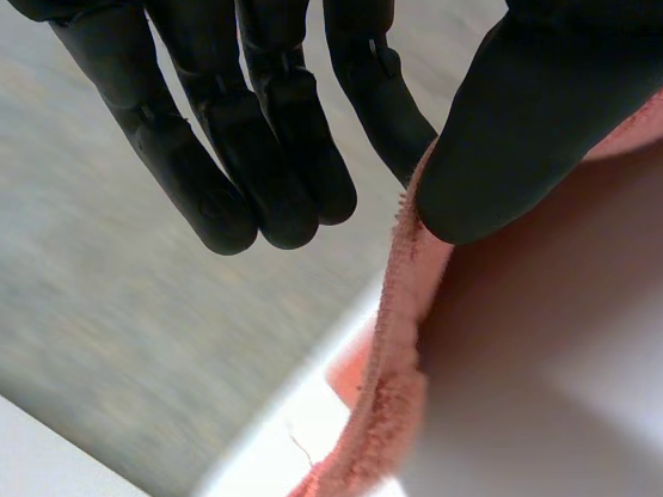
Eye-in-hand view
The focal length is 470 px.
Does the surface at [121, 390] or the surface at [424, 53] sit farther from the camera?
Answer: the surface at [424, 53]
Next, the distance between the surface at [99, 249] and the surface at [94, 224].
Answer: 25 millimeters
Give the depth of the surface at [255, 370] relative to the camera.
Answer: 531 millimeters
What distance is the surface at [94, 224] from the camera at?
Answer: 464 millimeters
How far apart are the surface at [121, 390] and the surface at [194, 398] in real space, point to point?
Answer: 75 millimeters
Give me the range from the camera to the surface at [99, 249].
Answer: 469 millimeters
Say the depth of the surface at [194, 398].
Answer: 510 millimeters
